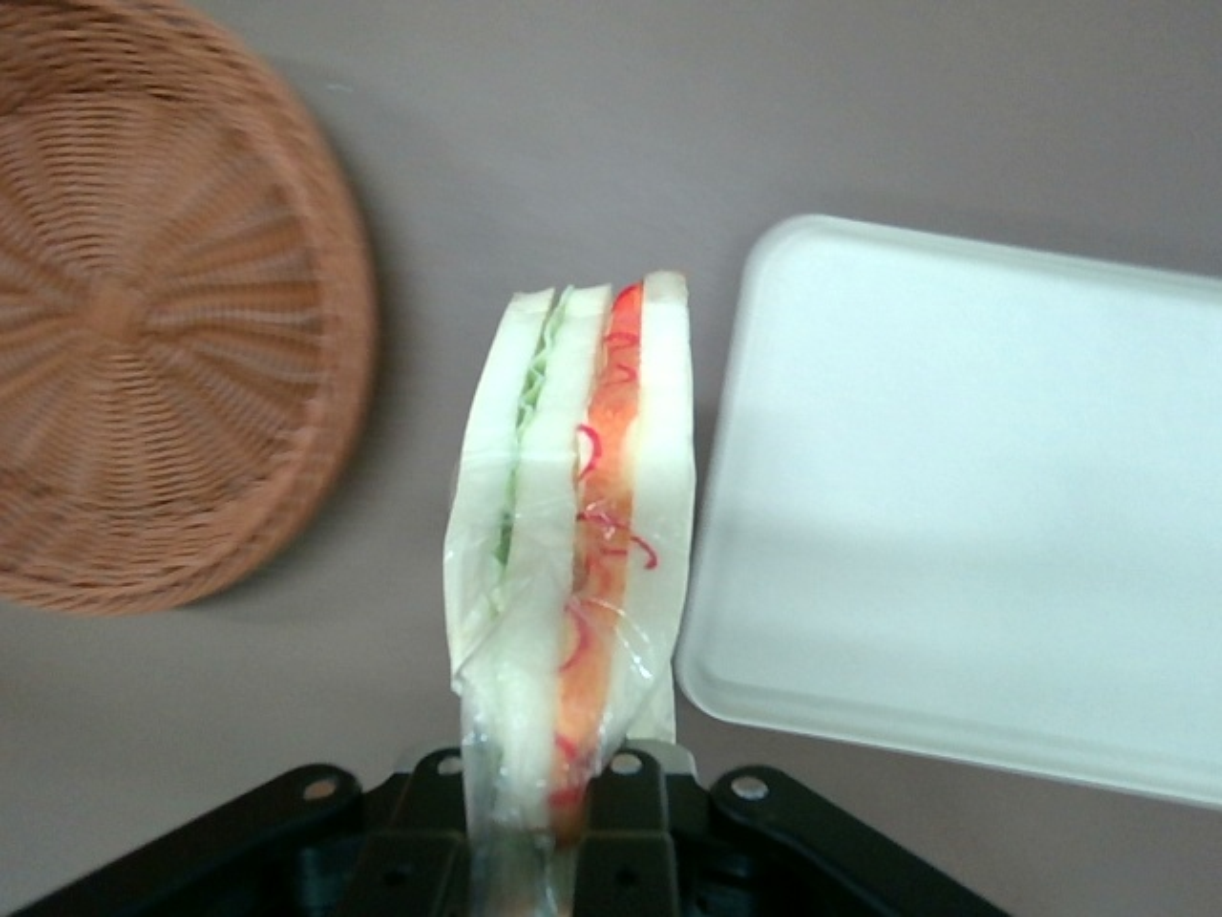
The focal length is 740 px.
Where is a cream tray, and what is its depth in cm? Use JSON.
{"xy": [974, 516], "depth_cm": 37.9}
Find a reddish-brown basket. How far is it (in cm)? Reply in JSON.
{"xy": [153, 308], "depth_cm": 37.7}
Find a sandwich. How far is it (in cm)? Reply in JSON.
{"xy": [573, 554], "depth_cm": 13.0}
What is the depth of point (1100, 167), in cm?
35.7
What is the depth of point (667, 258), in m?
0.373
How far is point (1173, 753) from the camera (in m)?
0.392
